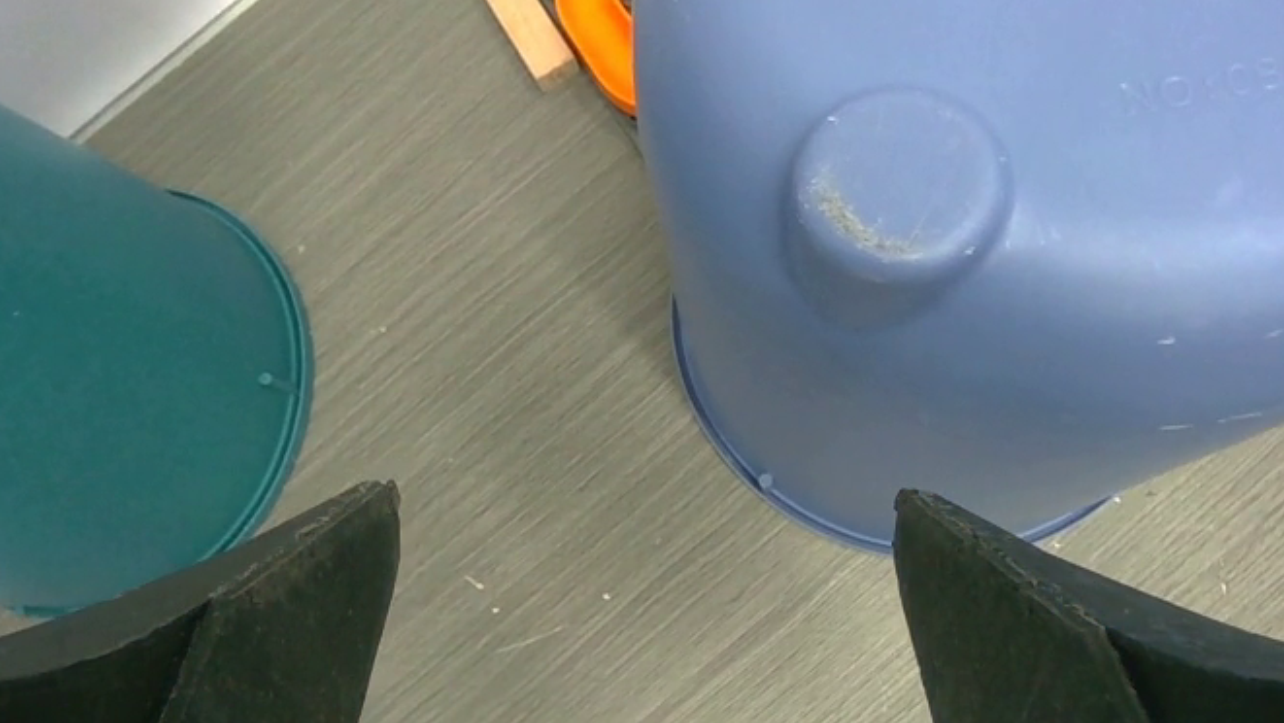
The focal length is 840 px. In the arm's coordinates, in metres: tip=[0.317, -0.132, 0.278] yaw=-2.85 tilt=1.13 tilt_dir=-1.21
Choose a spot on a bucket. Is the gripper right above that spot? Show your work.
Bucket: at (1079, 222)
Where the gripper would land: (740, 575)
Offset right in the image ≈ 0.075 m
Offset up in the image ≈ 0.043 m
Image right, in the arm's axes = (cos(yaw), sin(yaw)) = (cos(-2.85), sin(-2.85)) = (-0.958, -0.287)
Image up, in the arm's axes = (-sin(yaw), cos(yaw)) = (0.287, -0.958)
Move = offset right * image right + offset up * image up = 0.075 * (-0.958, -0.287) + 0.043 * (0.287, -0.958) = (-0.060, -0.063) m
New position = tip + move = (0.317, -0.132) + (-0.060, -0.063) = (0.257, -0.195) m
Distance to move = sqrt((-0.060)^2 + (-0.063)^2) = 0.087 m
Lined up (within 0.02 m)? 0.087 >= 0.02, so no
